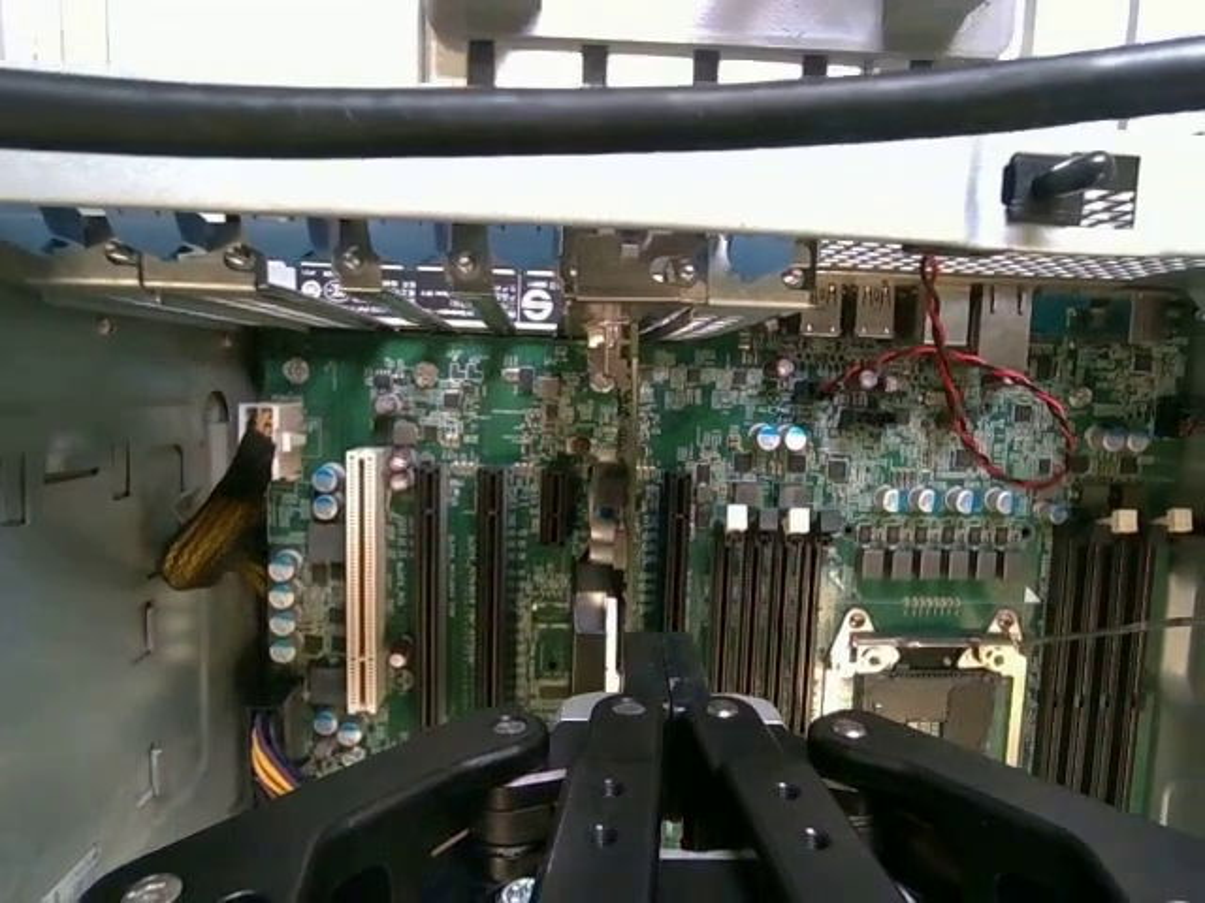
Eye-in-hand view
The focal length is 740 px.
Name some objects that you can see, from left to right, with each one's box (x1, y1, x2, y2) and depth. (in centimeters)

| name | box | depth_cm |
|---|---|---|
| green motherboard | [264, 293, 1188, 783] | 25.7 |
| blue capacitor | [267, 549, 303, 583] | 24.0 |
| blue capacitor | [267, 610, 296, 638] | 24.1 |
| blue capacitor | [311, 463, 345, 493] | 24.0 |
| blue capacitor | [311, 493, 341, 521] | 24.0 |
| blue capacitor | [313, 709, 339, 737] | 24.6 |
| white PCI slot | [345, 448, 388, 715] | 23.5 |
| black memory slot | [412, 465, 448, 728] | 24.4 |
| black memory slot | [474, 468, 508, 707] | 25.0 |
| black memory slot | [661, 472, 693, 632] | 24.7 |
| black memory slot | [708, 525, 736, 692] | 25.3 |
| black memory slot | [746, 531, 783, 698] | 24.5 |
| black memory slot | [772, 538, 823, 734] | 25.5 |
| black memory slot | [1034, 527, 1081, 781] | 26.5 |
| black memory slot | [1109, 540, 1158, 809] | 26.8 |

